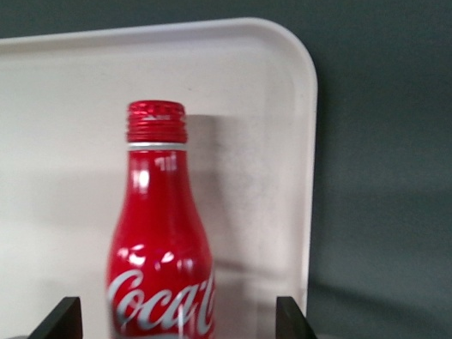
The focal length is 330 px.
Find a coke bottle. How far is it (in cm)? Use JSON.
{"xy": [162, 275], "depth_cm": 14.1}
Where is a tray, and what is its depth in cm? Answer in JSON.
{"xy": [21, 154], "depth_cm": 21.0}
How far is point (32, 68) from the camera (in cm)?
20.3
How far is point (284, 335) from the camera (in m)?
0.140
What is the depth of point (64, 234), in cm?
20.8
